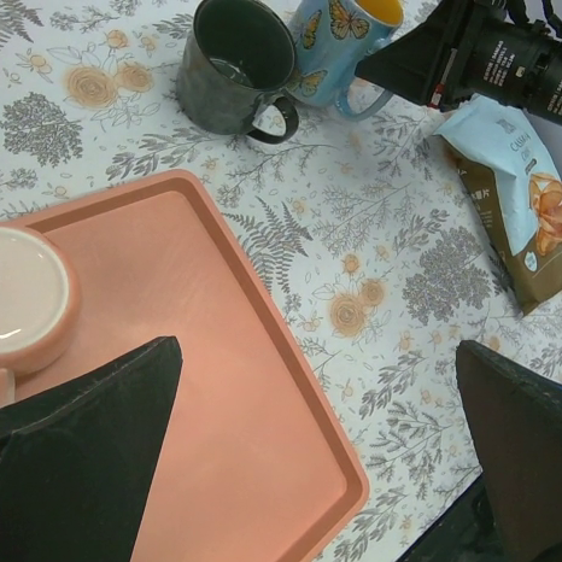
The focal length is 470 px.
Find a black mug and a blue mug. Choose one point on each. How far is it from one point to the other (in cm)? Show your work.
Black mug: at (238, 65), depth ~ 46.4 cm
Blue mug: at (337, 33), depth ~ 41.8 cm
Gap in the image plane ~ 9.6 cm
Depth gap = 46.4 - 41.8 = 4.6 cm
Total distance = sqrt(gap in the image plane**2 + depth gap**2) = sqrt(9.6**2 + 4.6**2) = 10.6 cm
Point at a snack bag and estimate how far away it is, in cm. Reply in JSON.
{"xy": [508, 174], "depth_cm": 56.0}
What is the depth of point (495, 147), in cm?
56.5
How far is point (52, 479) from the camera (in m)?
0.08
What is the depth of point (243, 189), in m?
0.46
